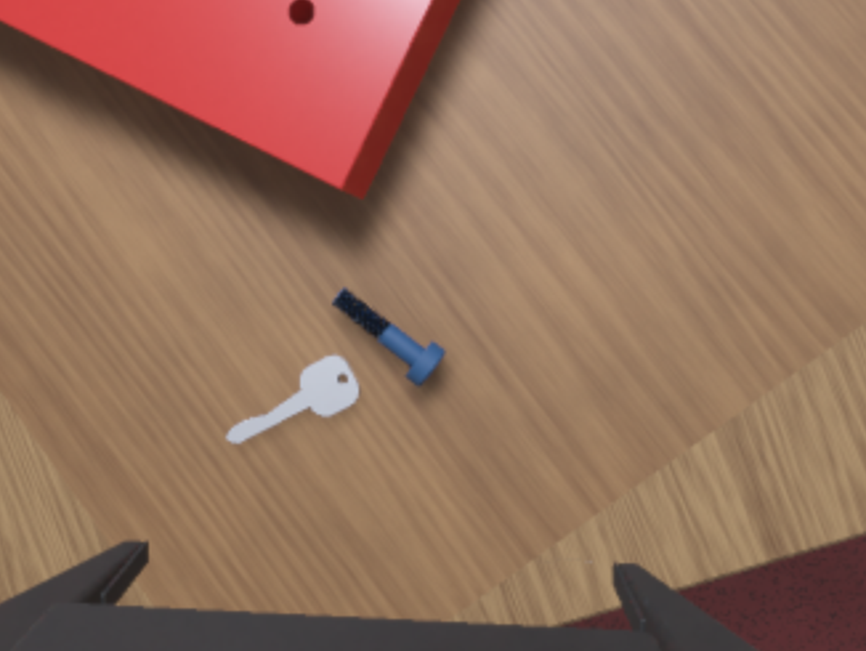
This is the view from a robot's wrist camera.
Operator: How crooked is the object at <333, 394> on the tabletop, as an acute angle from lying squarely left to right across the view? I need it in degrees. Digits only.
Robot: 28
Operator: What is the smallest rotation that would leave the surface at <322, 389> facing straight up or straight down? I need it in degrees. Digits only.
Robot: 1
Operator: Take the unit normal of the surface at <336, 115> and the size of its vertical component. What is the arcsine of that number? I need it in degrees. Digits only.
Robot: 90
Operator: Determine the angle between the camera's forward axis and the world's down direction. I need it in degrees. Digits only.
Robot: 7
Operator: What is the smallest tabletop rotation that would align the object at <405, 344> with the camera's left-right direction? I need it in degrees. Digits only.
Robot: 37
